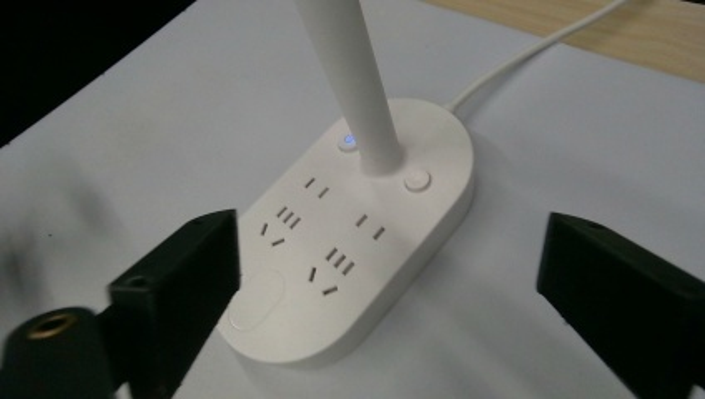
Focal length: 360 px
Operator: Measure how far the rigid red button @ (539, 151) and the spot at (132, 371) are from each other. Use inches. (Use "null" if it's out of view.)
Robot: null
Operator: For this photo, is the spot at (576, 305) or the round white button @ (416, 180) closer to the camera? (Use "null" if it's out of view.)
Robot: the spot at (576, 305)
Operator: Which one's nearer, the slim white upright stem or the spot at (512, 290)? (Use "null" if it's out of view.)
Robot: the slim white upright stem
